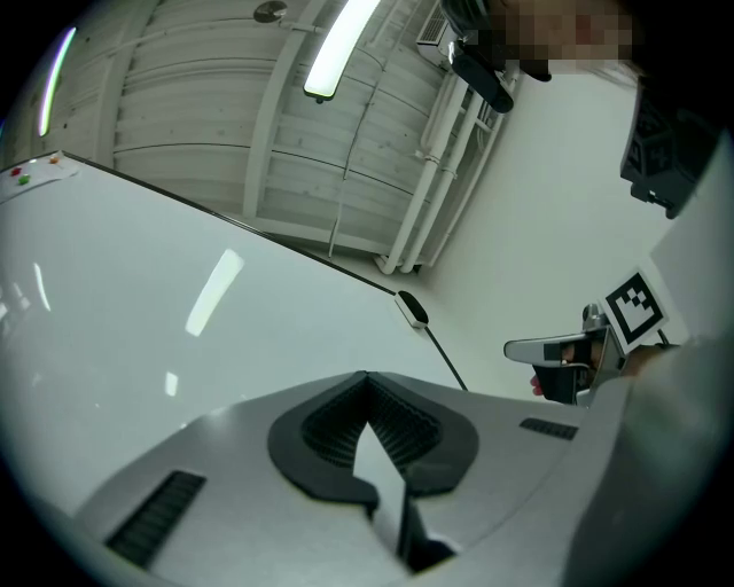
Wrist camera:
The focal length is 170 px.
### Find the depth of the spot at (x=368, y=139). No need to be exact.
1.10 metres.

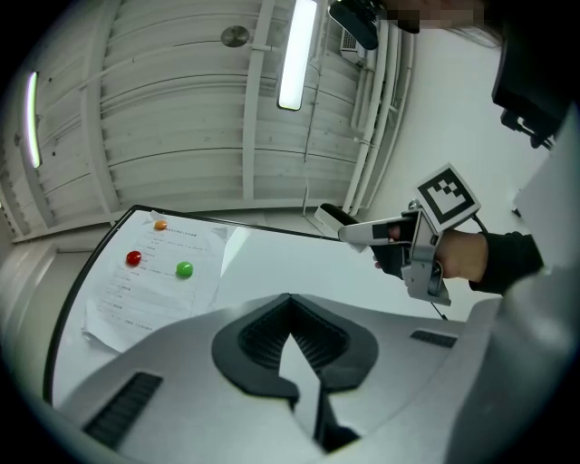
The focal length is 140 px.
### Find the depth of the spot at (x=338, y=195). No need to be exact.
1.94 metres.

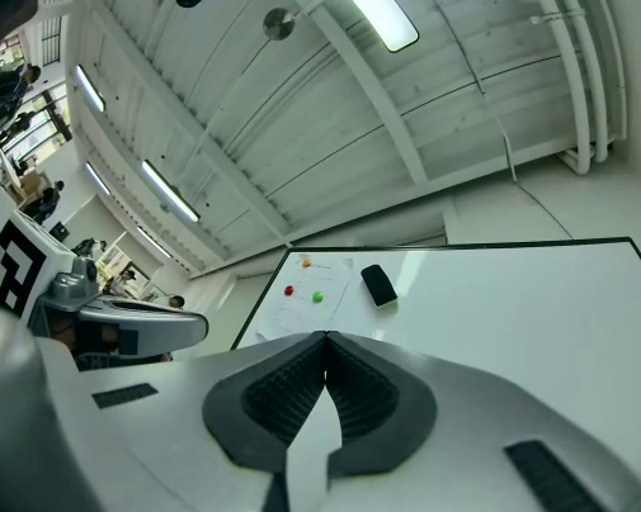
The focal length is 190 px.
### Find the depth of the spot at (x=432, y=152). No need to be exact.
1.21 metres.

